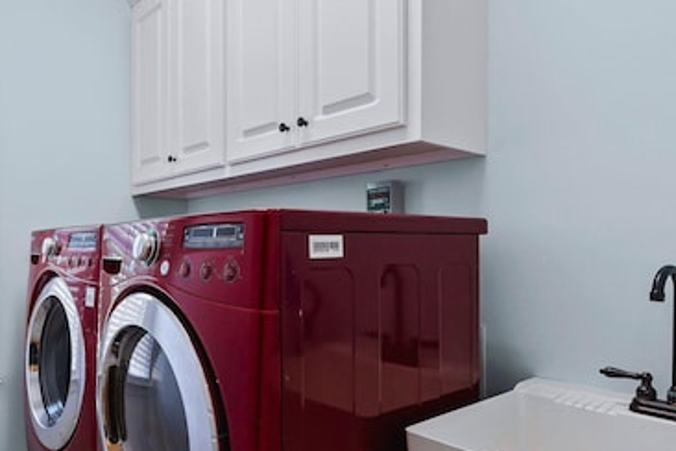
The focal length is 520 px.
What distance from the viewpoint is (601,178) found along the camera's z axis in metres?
1.42

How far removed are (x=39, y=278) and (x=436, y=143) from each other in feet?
4.42

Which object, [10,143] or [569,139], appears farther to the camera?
[10,143]

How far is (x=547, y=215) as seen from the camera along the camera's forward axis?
1.50m

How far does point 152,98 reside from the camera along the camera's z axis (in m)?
2.20

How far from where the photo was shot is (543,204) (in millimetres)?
1508

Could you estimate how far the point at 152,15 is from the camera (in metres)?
2.21

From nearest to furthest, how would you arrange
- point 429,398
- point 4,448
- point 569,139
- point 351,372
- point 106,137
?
point 351,372 < point 429,398 < point 569,139 < point 4,448 < point 106,137

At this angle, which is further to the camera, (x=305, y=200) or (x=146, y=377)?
(x=305, y=200)

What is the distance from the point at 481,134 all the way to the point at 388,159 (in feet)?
0.89

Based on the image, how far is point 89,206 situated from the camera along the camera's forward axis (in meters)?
2.18

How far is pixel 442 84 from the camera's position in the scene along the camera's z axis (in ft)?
4.71

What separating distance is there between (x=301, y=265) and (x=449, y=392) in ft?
2.00

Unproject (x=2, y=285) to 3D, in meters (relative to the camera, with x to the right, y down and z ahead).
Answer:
(-1.37, 0.24, 1.90)

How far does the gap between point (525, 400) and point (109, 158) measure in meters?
1.91

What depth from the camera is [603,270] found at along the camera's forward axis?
1.42 metres

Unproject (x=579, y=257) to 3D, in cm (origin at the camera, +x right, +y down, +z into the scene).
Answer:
(60, 9, 145)

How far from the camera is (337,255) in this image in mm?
995

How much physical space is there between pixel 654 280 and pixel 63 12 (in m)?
2.31

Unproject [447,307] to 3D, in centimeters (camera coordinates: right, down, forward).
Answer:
(25, 20, 131)

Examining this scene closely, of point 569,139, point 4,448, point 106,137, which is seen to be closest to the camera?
point 569,139

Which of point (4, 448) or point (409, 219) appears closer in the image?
point (409, 219)

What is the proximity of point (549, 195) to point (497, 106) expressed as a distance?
29cm
